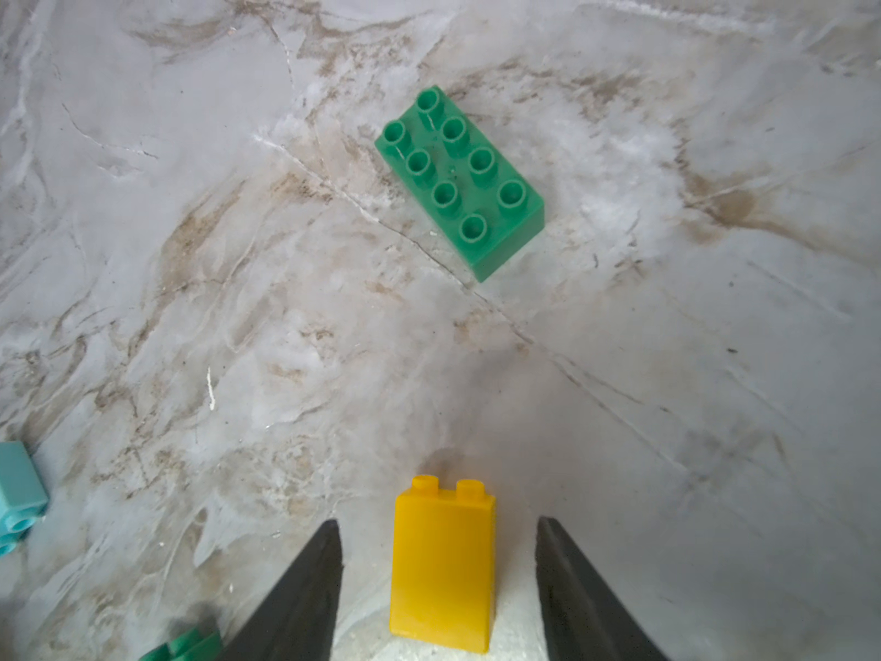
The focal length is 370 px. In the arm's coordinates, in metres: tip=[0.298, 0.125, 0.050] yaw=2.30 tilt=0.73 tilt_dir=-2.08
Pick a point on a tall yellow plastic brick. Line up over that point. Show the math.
Tall yellow plastic brick: pixel (442, 593)
Spot straight below the gripper: (462, 518)
Offset right in the image ≈ -0.006 m
Offset up in the image ≈ -0.020 m
Image right, in the arm's axes = (cos(yaw), sin(yaw)) = (cos(2.30), sin(2.30)) = (-0.666, 0.746)
Image up, in the arm's axes = (-sin(yaw), cos(yaw)) = (-0.746, -0.666)
Move = offset right × image right + offset up × image up = -0.006 × (-0.666, 0.746) + (-0.020) × (-0.746, -0.666) = (0.019, 0.009) m
Target = tip + move = (0.298, 0.125) + (0.019, 0.009) = (0.317, 0.134) m
Length of the move = √(0.019² + 0.009²) = 0.021 m
Lined up before moving (within 0.02 m)? 0.021 ≥ 0.02, so no
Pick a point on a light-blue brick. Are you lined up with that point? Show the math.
Light-blue brick: pixel (9, 503)
Spot straight below the gripper: (462, 518)
Offset right in the image ≈ -0.213 m
Offset up in the image ≈ -0.008 m (measured parallel to the ground, though from here the point appears above the landing spot)
Image right, in the arm's axes = (cos(yaw), sin(yaw)) = (cos(2.30), sin(2.30)) = (-0.666, 0.746)
Image up, in the arm's axes = (-sin(yaw), cos(yaw)) = (-0.746, -0.666)
Move = offset right × image right + offset up × image up = -0.213 × (-0.666, 0.746) + (-0.008) × (-0.746, -0.666) = (0.148, -0.154) m
Target = tip + move = (0.298, 0.125) + (0.148, -0.154) = (0.446, -0.029) m
Length of the move = √(0.148² + (-0.154)²) = 0.214 m
Lined up (within 0.02 m)? 0.214 ≥ 0.02, so no
